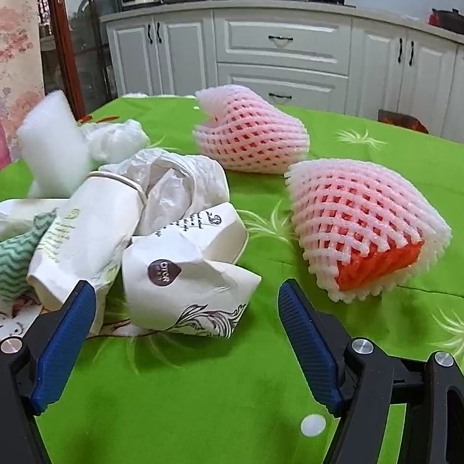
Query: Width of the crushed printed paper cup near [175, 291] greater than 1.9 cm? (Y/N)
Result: Y
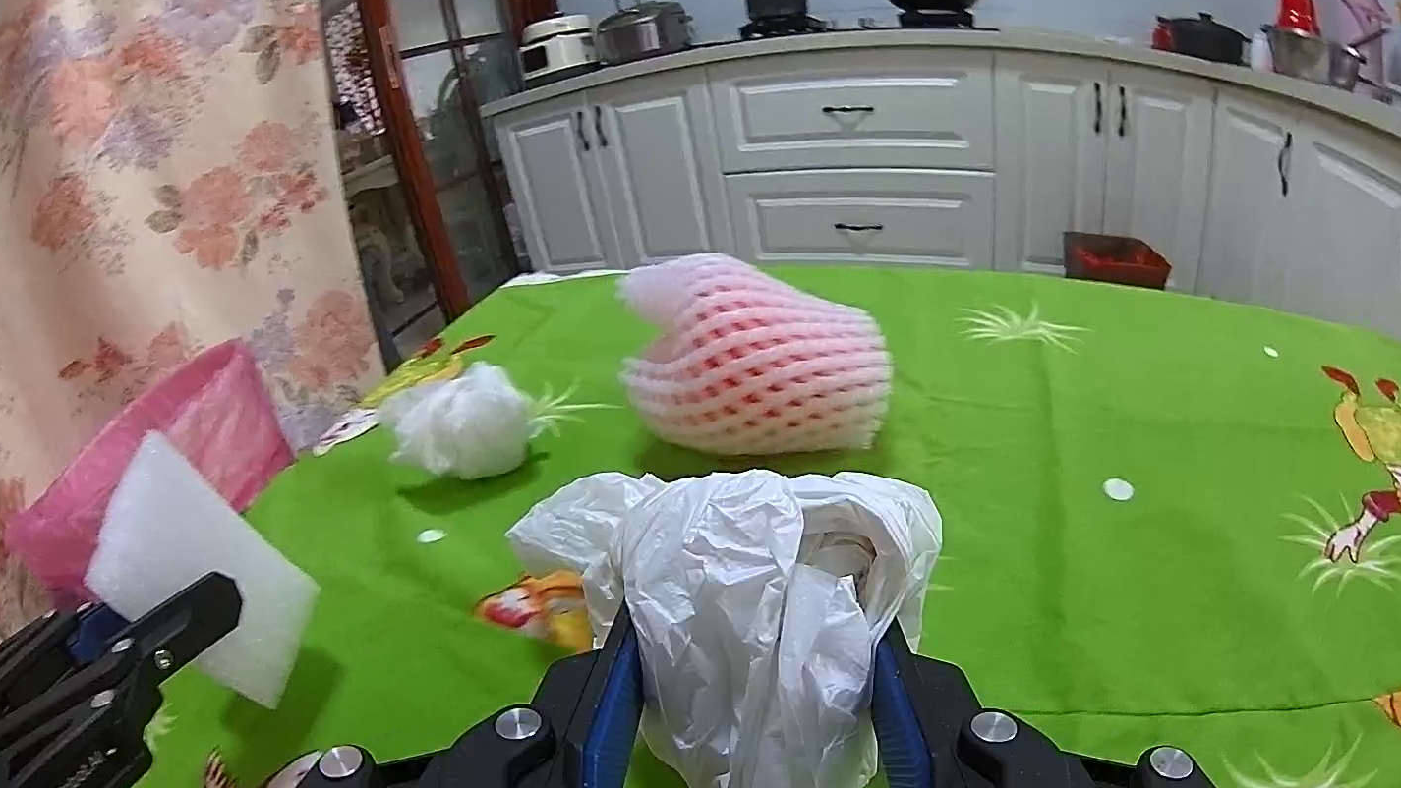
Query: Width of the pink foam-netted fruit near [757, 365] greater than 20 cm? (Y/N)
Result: N
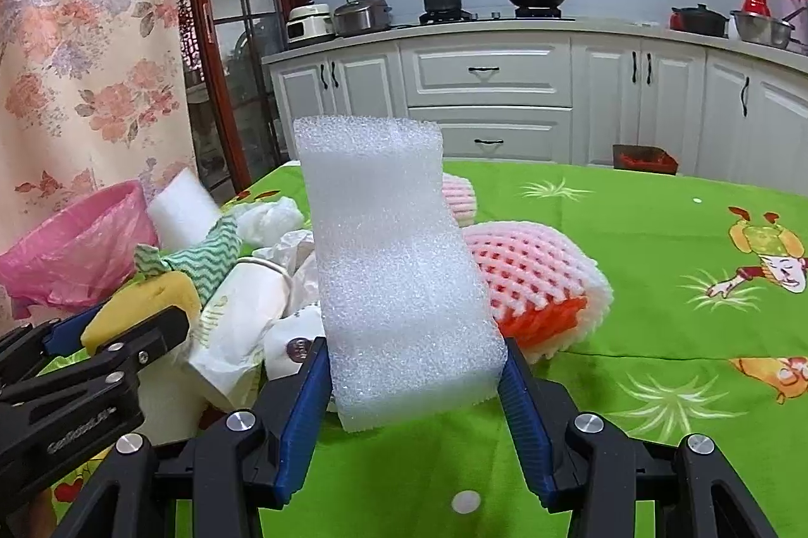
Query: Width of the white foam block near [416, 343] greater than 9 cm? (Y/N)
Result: N
